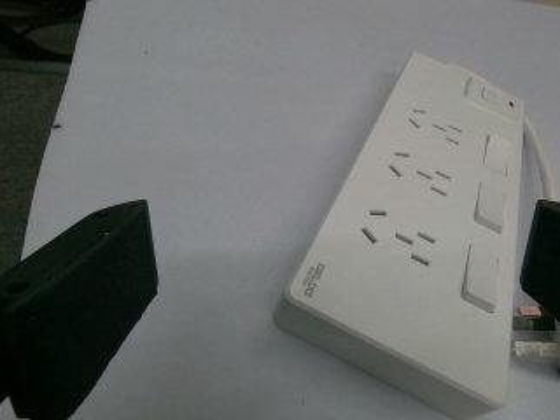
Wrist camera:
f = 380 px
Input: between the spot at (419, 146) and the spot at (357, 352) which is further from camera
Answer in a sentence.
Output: My answer is the spot at (419, 146).
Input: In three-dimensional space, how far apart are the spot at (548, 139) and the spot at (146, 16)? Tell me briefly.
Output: About 306 millimetres, straight-line.
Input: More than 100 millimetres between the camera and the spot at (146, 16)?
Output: Yes.
